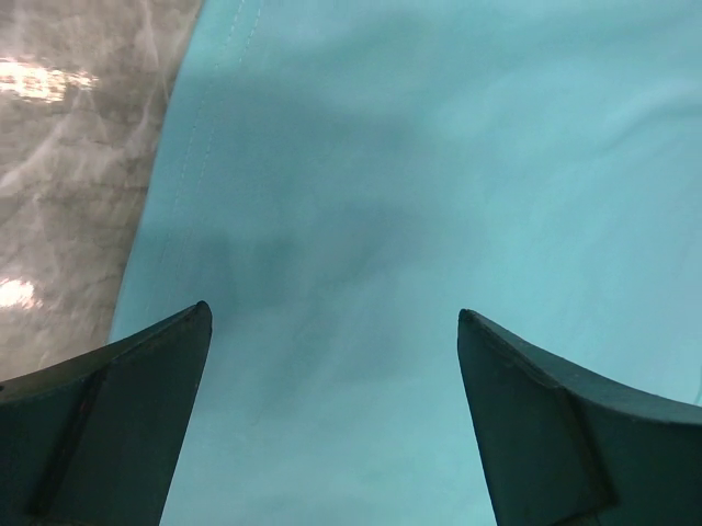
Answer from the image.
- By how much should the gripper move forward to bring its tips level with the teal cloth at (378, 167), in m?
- I'd say 0.077 m.
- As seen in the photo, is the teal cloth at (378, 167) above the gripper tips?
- Yes.
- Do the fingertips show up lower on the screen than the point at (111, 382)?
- No.
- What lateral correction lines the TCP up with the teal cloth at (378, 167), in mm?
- About 18 mm to the right.
